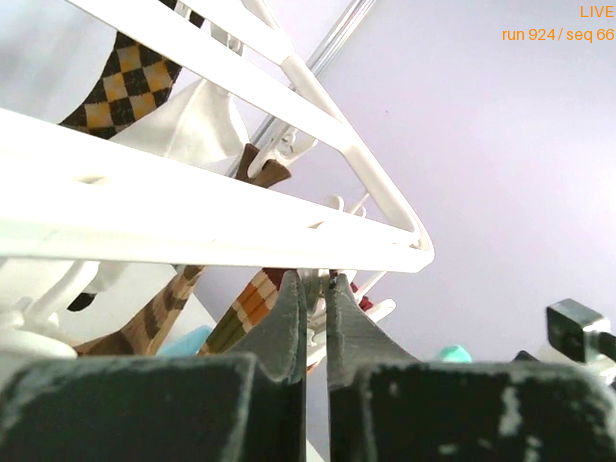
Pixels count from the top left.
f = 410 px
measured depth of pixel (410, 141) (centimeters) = 80
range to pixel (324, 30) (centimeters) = 88
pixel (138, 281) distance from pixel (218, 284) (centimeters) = 17
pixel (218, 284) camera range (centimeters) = 93
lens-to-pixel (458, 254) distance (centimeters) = 73
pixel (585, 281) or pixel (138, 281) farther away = pixel (138, 281)
